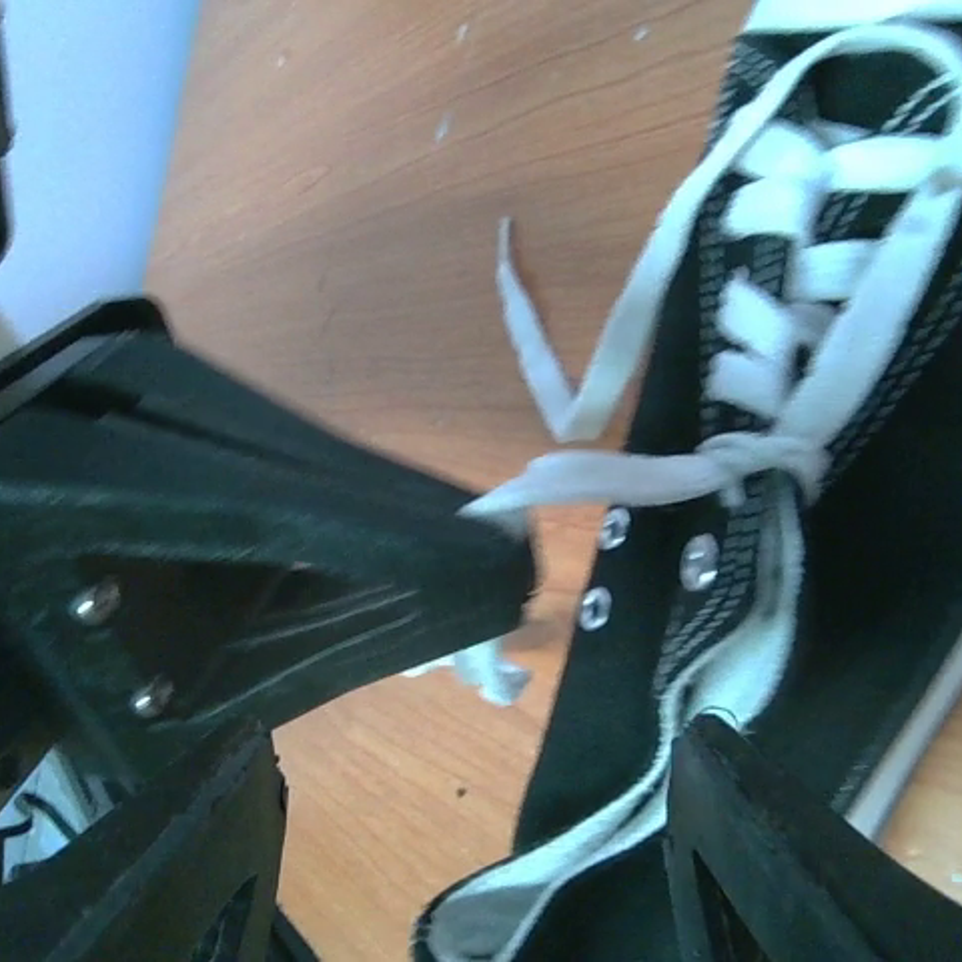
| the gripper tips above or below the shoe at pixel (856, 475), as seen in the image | below |
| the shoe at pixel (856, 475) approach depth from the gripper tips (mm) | 54 |
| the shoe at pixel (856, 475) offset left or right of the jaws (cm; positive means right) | 6.7 |
